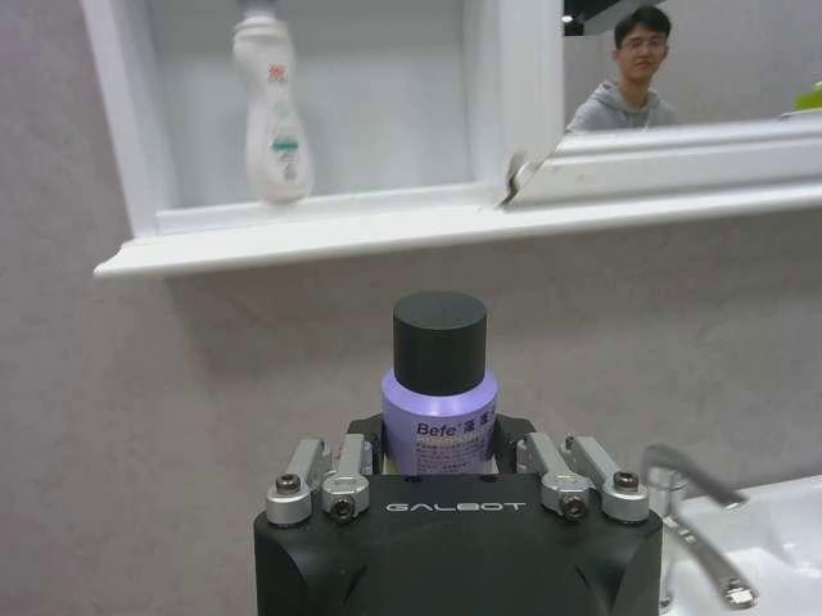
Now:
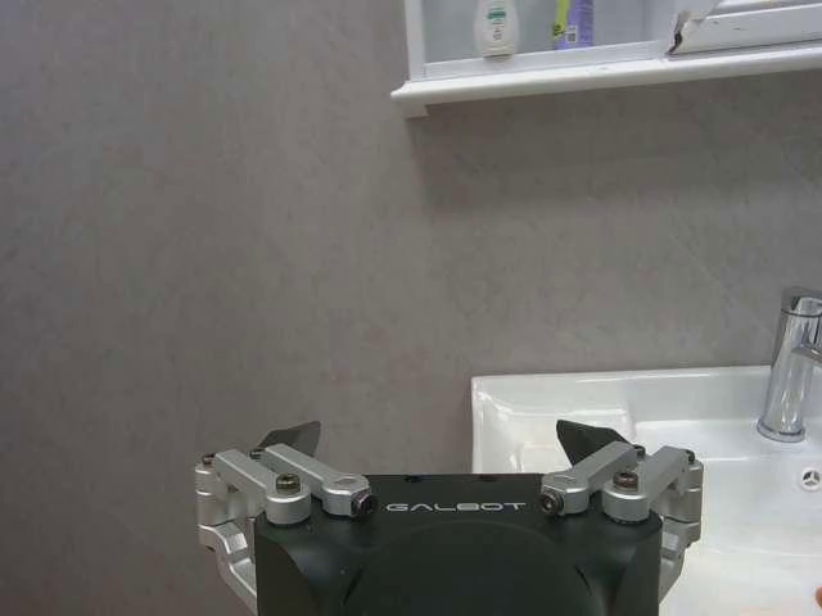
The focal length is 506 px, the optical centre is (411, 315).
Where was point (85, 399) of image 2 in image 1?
out of view
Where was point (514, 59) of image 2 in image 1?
moved
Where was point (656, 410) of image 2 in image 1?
out of view
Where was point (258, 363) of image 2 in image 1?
out of view
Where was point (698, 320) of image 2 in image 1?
out of view
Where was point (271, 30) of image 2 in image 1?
out of view
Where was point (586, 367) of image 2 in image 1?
out of view
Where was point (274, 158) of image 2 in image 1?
out of view
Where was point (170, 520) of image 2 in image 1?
out of view
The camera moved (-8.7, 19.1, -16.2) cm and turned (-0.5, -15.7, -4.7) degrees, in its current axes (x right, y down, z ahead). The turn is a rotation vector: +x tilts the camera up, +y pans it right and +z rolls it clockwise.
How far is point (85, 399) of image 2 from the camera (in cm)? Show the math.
Match in image 1: out of view, so can't triangulate
Estimated depth ≈ 13.8 cm
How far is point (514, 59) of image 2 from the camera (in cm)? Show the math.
Match in image 1: it moved, so can't triangulate
Estimated depth ≈ 9.5 cm
